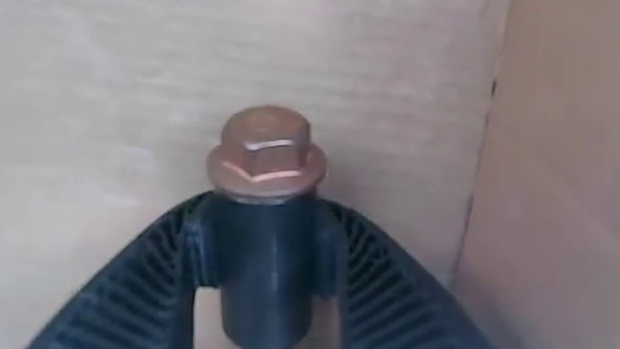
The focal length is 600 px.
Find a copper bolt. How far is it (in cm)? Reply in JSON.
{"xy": [265, 157], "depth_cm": 10.4}
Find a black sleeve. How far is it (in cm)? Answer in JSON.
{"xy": [265, 283], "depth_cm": 11.0}
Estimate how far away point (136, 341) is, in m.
0.085
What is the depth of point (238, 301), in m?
0.113
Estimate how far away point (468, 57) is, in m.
0.128
